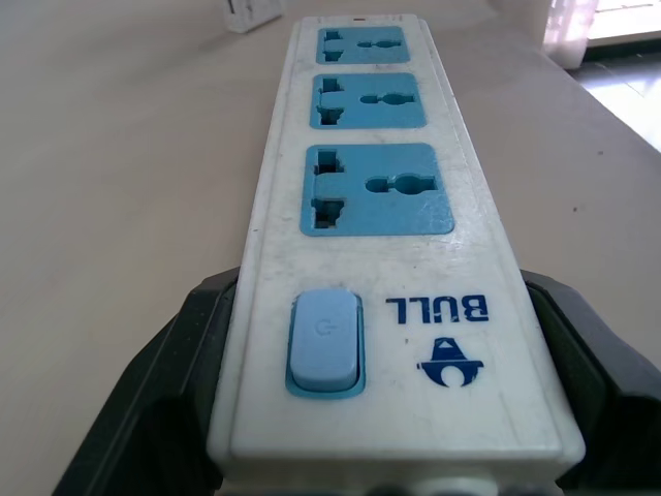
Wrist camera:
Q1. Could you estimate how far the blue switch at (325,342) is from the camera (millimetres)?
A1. 65 mm from the camera.

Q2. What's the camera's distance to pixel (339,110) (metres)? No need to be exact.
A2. Maybe 0.12 m.

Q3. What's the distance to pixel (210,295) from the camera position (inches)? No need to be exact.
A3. Roughly 3 in from the viewpoint.

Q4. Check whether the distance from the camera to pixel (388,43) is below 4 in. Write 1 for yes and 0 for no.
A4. 0

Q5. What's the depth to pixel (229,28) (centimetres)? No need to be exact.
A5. Looks like 25 cm.

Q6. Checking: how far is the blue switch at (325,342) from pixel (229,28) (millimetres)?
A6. Around 246 mm.

